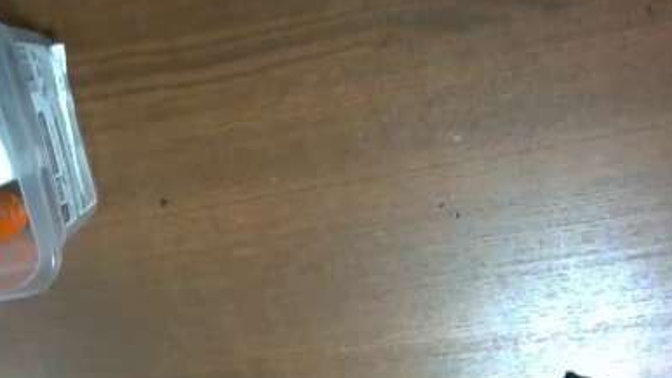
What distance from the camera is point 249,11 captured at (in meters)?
0.313

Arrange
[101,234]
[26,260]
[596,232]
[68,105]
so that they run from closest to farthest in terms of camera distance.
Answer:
[26,260]
[68,105]
[101,234]
[596,232]

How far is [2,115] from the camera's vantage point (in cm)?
22.2

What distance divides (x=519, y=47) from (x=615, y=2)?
0.054 metres

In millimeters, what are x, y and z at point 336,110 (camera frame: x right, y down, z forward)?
(-1, -45, 329)

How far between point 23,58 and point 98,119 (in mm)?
75

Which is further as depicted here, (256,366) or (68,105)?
(256,366)

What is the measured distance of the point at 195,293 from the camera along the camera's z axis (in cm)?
34.5

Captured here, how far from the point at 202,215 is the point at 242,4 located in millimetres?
124

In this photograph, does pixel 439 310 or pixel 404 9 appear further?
pixel 439 310

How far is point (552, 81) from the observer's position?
33.6 centimetres

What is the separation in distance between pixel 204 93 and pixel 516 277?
0.218 metres

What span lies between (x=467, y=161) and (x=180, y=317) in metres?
0.200

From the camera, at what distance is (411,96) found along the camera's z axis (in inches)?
13.03

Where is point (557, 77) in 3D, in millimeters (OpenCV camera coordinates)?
(121, -62, 336)

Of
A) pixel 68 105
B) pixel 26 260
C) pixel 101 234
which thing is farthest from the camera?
pixel 101 234

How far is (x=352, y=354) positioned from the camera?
1.189 ft

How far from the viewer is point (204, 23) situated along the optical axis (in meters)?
0.312

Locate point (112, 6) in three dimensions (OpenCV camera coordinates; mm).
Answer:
(-125, -103, 306)

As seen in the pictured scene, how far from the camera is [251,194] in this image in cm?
33.5

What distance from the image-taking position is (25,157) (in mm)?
229

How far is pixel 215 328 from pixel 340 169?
5.05 inches

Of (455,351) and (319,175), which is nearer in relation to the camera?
(319,175)
